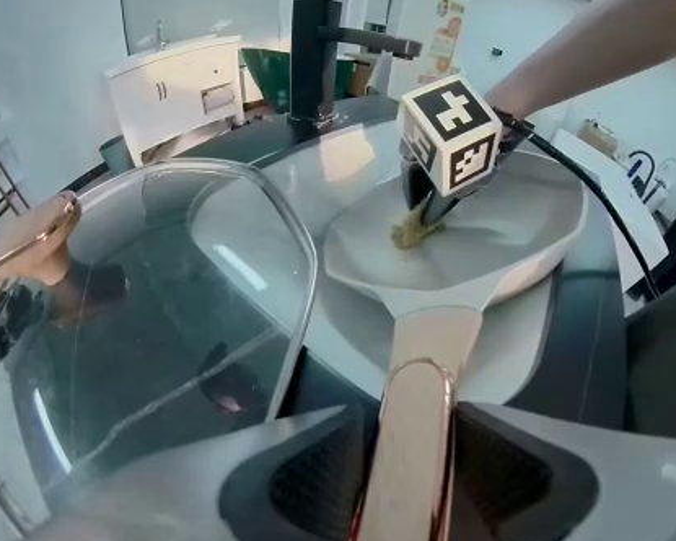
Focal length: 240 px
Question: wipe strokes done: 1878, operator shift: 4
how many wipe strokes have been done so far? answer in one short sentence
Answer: 1878 wipe strokes have been done so far.

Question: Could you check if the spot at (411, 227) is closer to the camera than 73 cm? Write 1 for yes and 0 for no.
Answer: 1

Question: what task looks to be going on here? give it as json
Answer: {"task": "holding a pan by its handle while a second gripper scrubs or wipes the inside"}

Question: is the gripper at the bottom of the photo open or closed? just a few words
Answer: closed on a handle

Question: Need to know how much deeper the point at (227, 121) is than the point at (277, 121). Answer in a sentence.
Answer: The distance from the camera to the point at (227, 121) exceeds that to the point at (277, 121) by 173.3 cm.

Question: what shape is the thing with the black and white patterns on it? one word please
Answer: cube

